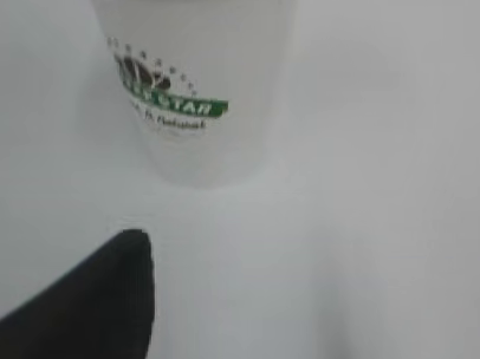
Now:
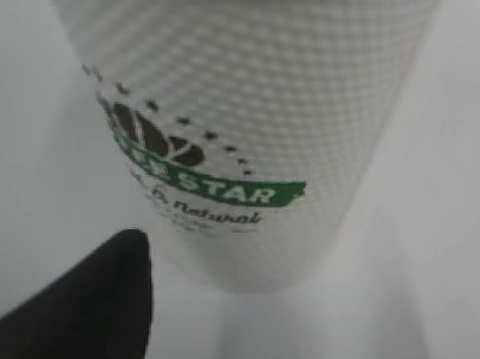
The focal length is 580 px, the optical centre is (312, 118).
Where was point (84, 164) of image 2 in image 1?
[101, 118]
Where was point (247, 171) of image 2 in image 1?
[194, 92]
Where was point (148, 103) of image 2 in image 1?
[141, 53]
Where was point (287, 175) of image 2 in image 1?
[217, 96]
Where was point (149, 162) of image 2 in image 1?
[143, 92]
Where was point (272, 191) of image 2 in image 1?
[209, 106]
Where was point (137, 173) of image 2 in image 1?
[136, 103]
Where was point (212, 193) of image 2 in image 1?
[177, 107]
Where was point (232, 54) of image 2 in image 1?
[178, 26]
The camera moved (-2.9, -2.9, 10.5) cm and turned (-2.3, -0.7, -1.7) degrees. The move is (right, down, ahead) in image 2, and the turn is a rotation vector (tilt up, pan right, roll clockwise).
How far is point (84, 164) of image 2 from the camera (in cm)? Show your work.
Match in image 1: (101, 118)
Lens distortion: small
With the camera's turn undone = (101, 118) rotated by (2.3, 0.7, 1.7) degrees = (109, 89)
Shift in y = 89 - 164 = -75 px
Pixels from centre = 89 - 118 = -29 px
Depth = (focal length · move down - pixels from centre · move ahead) / shift = (580 · (-2.9) - (-29) · 10.5) / (-75) = (-1682 - (-304.5)) / (-75) = -1377.5 / (-75) = 18.4 cm
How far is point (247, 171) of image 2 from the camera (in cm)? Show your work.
Match in image 1: (194, 92)
Lens distortion: small
With the camera's turn undone = (194, 92) rotated by (2.3, 0.7, 1.7) degrees = (202, 65)
Shift in y = 65 - 171 = -106 px
Pixels from centre = 65 - 118 = -53 px
Depth = (focal length · move down - pixels from centre · move ahead) / shift = (580 · (-2.9) - (-53) · 10.5) / (-106) = (-1682 - (-556.5)) / (-106) = -1125.5 / (-106) = 10.6 cm
